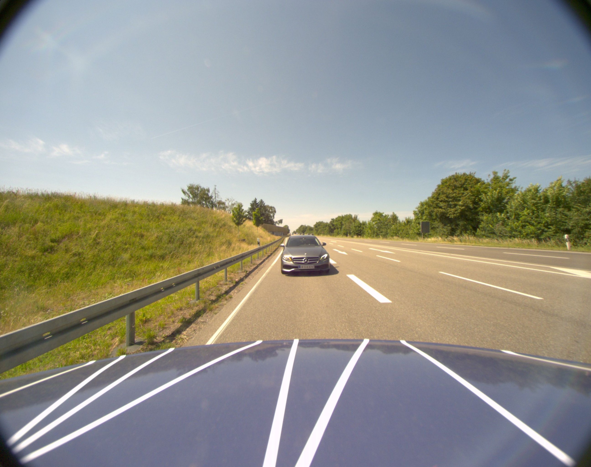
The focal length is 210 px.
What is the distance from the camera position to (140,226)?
61.3 ft

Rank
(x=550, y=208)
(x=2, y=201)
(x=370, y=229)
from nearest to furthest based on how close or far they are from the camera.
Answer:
(x=2, y=201)
(x=550, y=208)
(x=370, y=229)

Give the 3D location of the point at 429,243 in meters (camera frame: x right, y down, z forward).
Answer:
(16.77, 0.93, 26.20)

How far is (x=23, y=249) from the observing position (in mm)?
12747

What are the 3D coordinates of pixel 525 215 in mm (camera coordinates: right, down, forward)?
(20949, -1878, 18965)

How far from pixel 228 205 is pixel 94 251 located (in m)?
66.7

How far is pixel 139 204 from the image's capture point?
71.8 feet

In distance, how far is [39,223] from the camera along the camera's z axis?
15.0 m

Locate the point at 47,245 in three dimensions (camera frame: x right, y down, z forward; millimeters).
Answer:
(-16493, 660, 13708)

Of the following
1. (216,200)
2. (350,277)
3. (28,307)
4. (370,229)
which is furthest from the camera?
(216,200)

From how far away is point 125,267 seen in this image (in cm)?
1427

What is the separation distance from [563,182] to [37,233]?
4084 centimetres

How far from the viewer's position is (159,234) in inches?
742

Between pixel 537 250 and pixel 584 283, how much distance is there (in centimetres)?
1247

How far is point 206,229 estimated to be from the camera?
2382 centimetres

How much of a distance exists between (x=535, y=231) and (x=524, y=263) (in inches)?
512

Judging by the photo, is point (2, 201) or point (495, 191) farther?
point (495, 191)

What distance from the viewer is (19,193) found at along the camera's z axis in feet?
53.1

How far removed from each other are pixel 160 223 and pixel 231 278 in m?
16.3

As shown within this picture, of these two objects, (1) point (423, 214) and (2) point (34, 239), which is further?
(1) point (423, 214)

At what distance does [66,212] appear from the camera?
17.0 m

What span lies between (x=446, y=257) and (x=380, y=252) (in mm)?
4703

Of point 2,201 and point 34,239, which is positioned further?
point 2,201
